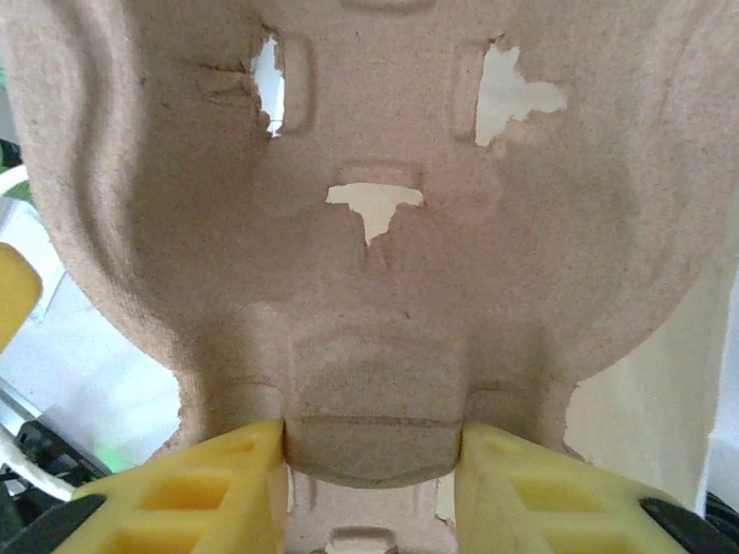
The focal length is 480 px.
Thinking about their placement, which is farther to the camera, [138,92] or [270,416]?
[270,416]

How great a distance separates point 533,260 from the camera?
0.09 m

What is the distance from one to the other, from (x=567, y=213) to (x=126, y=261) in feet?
0.24

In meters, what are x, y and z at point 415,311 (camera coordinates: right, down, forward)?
(0.008, 0.006, 0.079)

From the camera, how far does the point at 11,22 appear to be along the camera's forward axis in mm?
61

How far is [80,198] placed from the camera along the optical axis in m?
0.07

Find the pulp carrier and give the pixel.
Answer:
(368,167)

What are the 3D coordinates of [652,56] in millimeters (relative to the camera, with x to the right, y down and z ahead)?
(39, -30, 65)

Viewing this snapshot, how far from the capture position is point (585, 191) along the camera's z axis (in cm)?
7.8

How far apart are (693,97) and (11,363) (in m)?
0.61

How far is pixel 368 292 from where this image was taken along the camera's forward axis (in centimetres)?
8.1

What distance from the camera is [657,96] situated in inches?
2.63

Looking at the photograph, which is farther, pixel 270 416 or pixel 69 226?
pixel 270 416

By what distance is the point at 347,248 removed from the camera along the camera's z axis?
8.6 cm

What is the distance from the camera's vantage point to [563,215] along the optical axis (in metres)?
0.08

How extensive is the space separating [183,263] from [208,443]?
0.102 feet

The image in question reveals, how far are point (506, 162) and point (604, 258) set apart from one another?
2.3 cm

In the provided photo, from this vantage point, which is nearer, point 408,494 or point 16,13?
point 16,13
